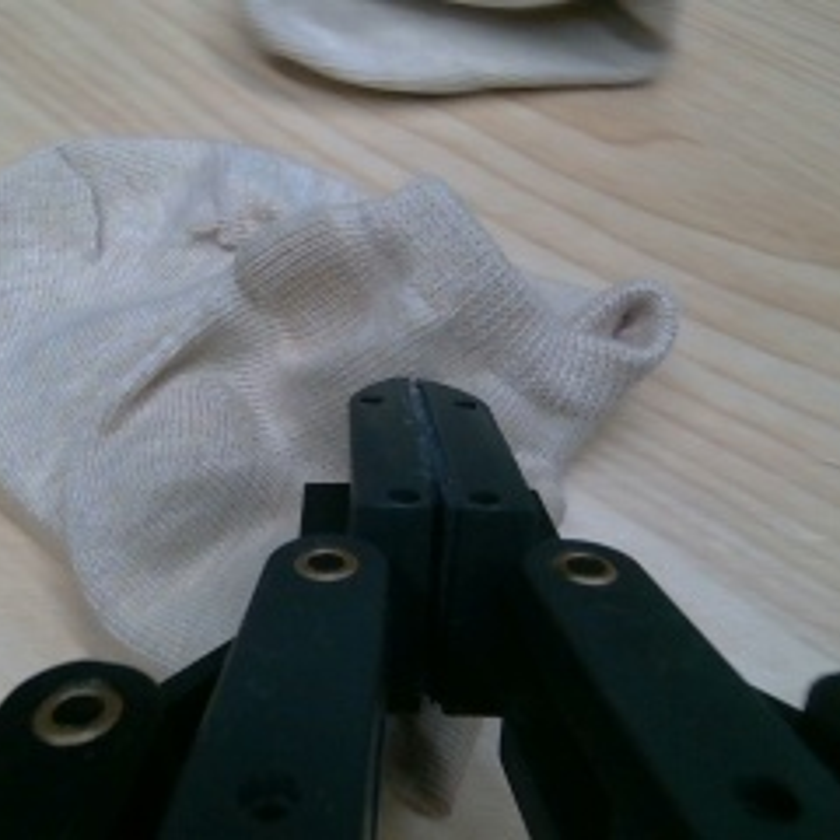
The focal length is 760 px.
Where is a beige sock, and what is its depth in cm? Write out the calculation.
Position in the image: (390, 43)
Edge pixels: (264, 47), (670, 47)
Apparent span = 670 − 264 = 406 px
Real span ≈ 8.9 cm
Depth = focal length × real span / apparent span = 760 × 8.9 / 406 = 16.7 cm
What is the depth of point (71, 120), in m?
0.153
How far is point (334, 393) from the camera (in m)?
0.099
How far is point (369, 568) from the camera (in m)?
0.067
